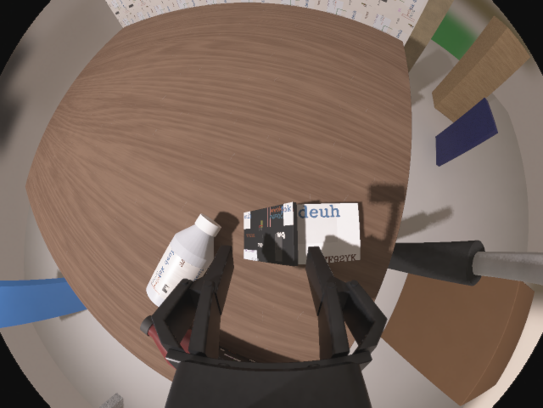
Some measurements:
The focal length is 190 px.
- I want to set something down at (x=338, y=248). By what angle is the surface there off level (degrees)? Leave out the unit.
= 0
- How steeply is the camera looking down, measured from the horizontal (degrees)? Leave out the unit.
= 79
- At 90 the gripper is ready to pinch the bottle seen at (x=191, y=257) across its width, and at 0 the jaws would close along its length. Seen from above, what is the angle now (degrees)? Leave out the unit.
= 57
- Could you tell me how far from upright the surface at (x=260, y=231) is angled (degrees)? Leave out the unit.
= 41
